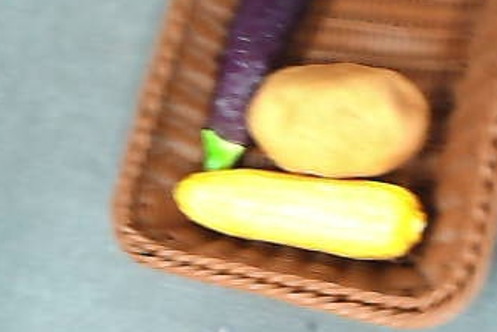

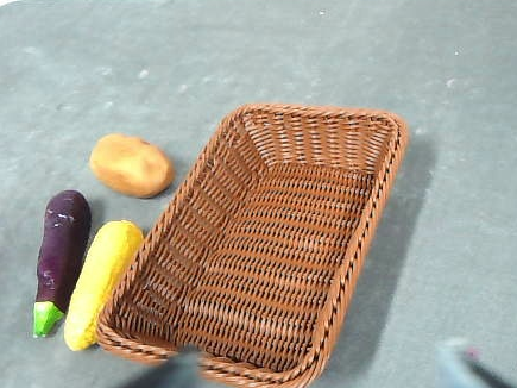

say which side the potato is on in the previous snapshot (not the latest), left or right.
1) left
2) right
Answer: 2
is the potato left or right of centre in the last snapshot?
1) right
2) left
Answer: 2
